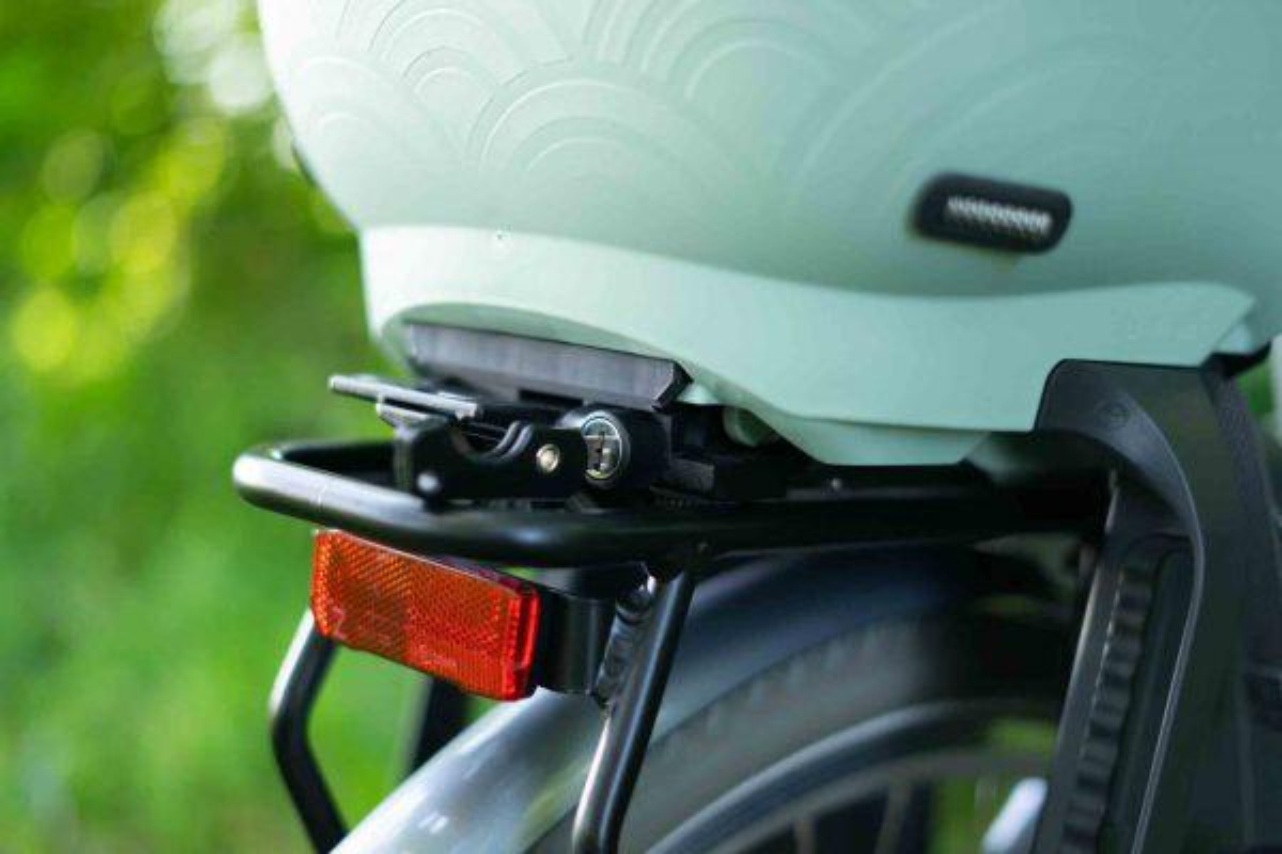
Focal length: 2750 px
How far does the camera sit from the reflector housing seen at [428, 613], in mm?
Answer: 969 mm
